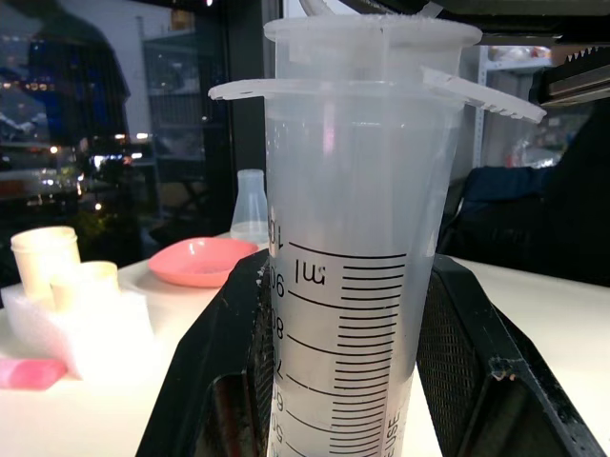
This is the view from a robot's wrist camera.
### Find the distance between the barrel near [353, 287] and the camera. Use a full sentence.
The barrel near [353, 287] sits 7.0 cm from the camera.

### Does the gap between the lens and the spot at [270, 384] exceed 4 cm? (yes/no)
Yes

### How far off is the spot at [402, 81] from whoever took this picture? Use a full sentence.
Measured from the camera, the spot at [402, 81] is 6.3 cm away.

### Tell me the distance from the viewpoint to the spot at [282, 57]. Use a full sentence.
The spot at [282, 57] has a depth from the camera of 6.9 cm.

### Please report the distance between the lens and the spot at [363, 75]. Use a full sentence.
The camera is separated from the spot at [363, 75] by 6.2 cm.

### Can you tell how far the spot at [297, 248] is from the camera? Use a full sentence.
In this image, the depth of the spot at [297, 248] is roughly 7.2 cm.

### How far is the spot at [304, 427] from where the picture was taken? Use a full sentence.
The image puts the spot at [304, 427] at a depth of 8.4 cm.

